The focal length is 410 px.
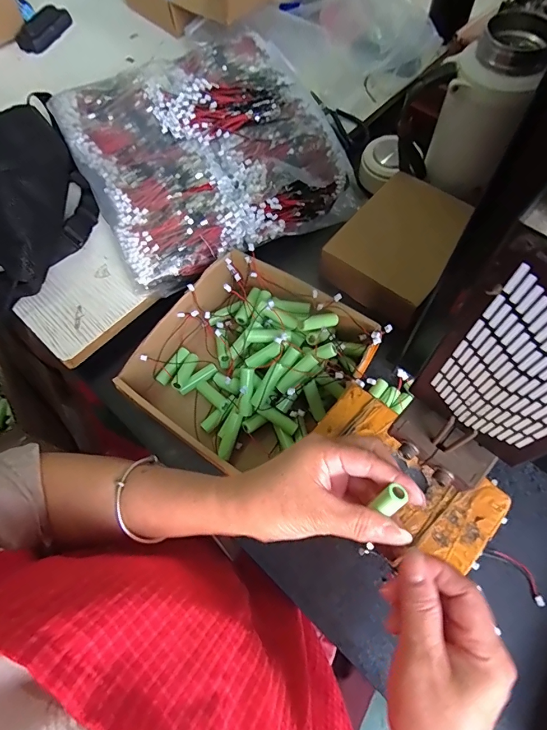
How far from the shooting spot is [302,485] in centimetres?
25.9

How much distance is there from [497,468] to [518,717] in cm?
20.3

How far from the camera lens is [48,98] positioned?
599 mm

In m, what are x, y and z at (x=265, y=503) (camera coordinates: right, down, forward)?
(-0.005, 0.088, 0.258)

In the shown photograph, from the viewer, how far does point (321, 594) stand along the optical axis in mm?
380

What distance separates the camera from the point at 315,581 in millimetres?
385

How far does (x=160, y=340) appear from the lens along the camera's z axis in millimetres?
441

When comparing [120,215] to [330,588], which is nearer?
[330,588]

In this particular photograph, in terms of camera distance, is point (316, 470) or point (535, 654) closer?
point (316, 470)

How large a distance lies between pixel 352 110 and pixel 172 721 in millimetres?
729

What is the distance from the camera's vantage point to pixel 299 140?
520mm

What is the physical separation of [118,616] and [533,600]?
354 millimetres

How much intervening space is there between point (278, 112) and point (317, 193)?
11.3 centimetres

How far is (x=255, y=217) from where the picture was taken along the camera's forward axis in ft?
1.616

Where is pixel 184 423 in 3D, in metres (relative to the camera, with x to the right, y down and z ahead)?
(-0.099, 0.064, 0.450)

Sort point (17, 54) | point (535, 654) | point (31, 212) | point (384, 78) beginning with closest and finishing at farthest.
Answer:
point (535, 654)
point (31, 212)
point (384, 78)
point (17, 54)

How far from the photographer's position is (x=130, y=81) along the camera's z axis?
0.565m

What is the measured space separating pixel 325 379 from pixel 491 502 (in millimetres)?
170

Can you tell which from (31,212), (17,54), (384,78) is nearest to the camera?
(31,212)

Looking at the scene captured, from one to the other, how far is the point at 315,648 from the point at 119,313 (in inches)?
16.15

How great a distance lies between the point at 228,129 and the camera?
0.507 m

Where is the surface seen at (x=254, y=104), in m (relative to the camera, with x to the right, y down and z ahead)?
(-0.024, -0.334, 0.522)

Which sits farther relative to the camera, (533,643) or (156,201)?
(156,201)
